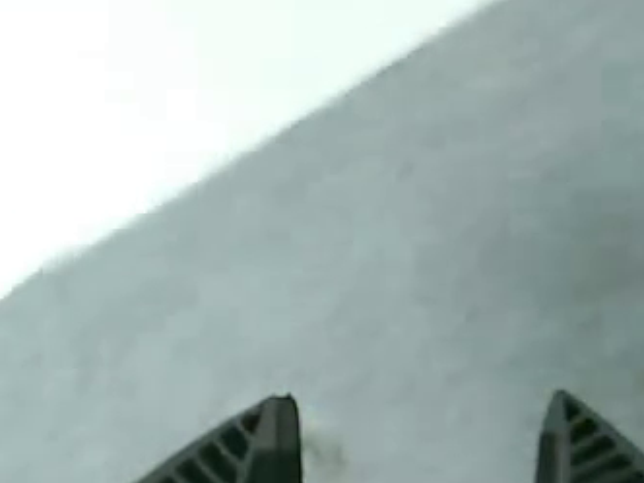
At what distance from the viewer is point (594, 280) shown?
1.057 feet

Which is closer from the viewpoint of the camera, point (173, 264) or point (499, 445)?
point (499, 445)

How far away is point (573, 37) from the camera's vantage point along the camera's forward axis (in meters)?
0.37

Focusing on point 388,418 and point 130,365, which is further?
point 130,365

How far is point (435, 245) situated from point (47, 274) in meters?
0.19

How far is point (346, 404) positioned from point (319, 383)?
15mm

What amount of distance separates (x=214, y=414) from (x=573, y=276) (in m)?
0.15

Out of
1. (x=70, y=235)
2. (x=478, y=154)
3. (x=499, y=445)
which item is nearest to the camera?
(x=499, y=445)

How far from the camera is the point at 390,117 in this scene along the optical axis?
38.7 centimetres

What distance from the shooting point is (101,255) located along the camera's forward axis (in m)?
0.41

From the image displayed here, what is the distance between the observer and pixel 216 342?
0.37 metres

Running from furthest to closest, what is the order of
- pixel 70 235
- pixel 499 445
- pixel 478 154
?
pixel 70 235, pixel 478 154, pixel 499 445

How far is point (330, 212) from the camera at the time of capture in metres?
0.38

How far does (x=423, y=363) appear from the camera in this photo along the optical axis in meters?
0.33

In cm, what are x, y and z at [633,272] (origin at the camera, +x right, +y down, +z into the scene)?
(11.4, 1.1, 31.9)

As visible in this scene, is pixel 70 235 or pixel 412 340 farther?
pixel 70 235

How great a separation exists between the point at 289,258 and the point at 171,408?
0.08 metres

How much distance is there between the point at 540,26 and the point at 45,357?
0.861 feet

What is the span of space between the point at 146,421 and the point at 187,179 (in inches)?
4.52

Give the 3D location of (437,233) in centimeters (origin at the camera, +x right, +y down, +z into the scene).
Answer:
(4.7, -0.3, 35.4)

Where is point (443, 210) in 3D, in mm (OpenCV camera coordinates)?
(50, -13, 357)

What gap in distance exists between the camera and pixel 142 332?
0.38m

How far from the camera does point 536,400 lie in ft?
1.02
